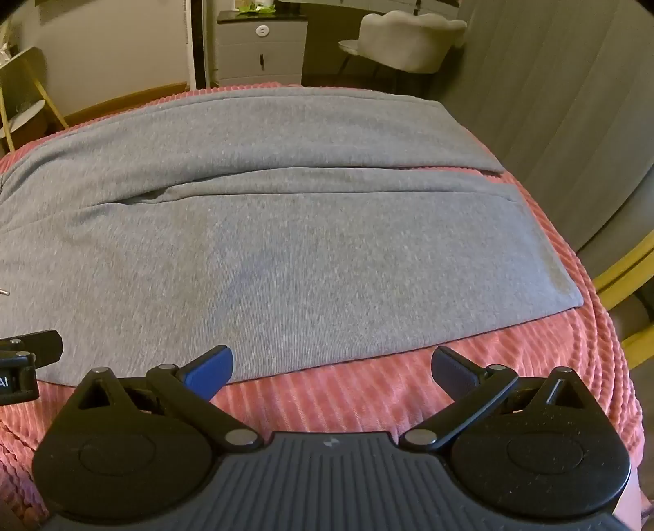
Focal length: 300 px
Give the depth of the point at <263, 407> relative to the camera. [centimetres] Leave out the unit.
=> 22.0
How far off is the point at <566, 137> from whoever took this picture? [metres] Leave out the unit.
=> 0.768
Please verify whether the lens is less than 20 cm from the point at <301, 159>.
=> No.
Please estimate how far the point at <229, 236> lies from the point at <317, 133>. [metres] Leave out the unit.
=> 0.232
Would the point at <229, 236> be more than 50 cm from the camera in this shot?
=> No.
